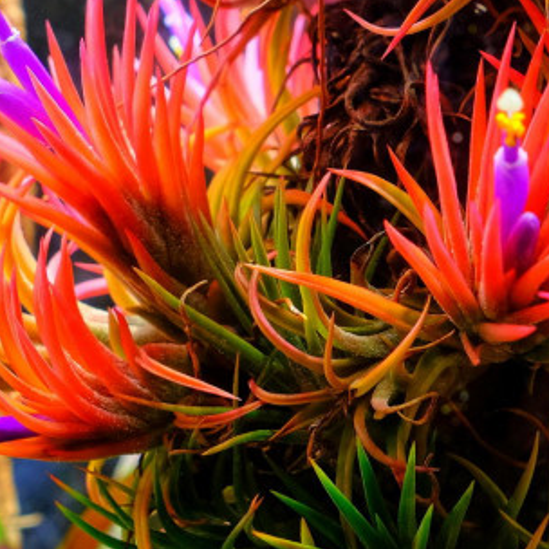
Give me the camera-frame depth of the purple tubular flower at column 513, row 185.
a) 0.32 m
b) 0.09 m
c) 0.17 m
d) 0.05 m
a
